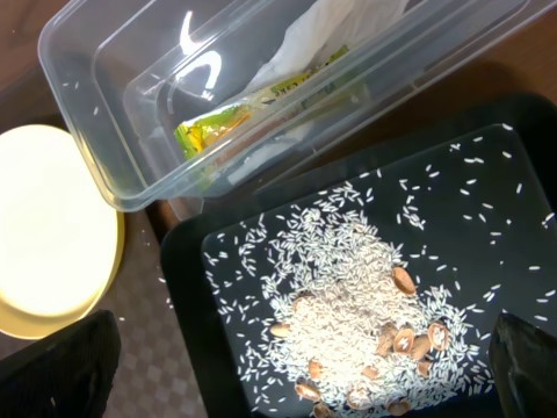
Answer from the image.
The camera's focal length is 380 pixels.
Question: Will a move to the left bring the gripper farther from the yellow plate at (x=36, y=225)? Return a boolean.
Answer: False

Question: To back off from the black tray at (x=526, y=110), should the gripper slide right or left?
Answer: Left.

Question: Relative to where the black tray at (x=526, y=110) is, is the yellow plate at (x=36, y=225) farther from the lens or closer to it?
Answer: Farther.

